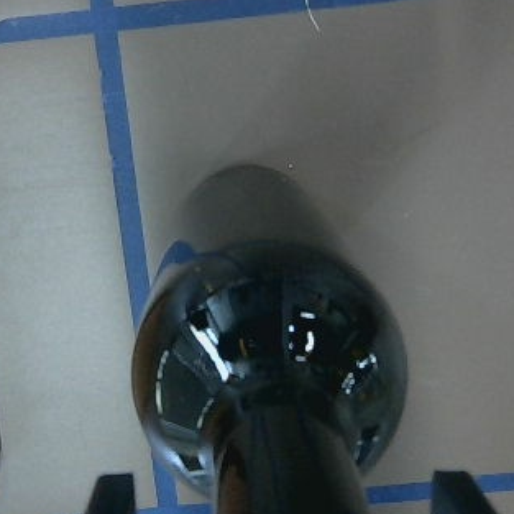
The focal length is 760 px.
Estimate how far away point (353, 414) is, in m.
0.180
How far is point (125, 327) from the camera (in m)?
0.357
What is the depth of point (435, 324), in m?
0.356
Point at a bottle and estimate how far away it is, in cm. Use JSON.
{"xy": [271, 376], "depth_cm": 17.1}
